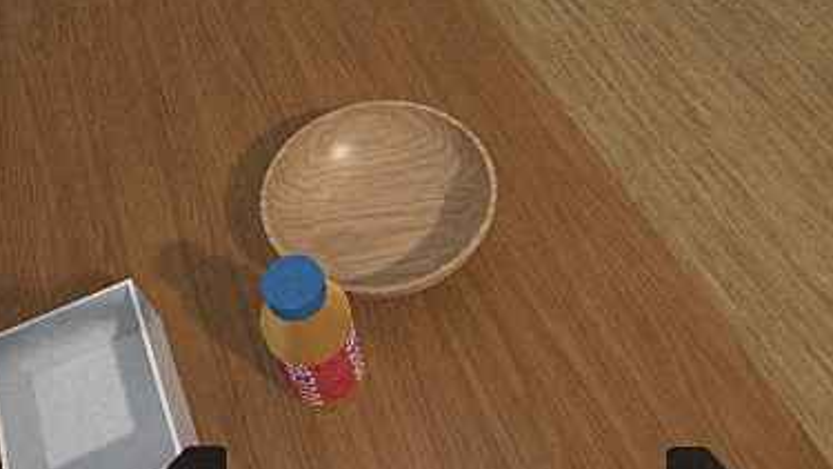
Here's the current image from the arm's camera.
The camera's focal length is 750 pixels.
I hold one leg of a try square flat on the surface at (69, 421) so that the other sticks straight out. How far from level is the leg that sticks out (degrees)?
90
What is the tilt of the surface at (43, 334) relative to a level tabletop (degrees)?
90
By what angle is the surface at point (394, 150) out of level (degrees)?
38
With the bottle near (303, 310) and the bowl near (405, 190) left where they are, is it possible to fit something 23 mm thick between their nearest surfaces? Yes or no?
no
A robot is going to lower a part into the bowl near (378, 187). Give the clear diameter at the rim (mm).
146
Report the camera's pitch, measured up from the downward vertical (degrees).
33
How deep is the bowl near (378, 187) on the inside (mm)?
37
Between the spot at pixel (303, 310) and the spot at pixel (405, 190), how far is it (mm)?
184
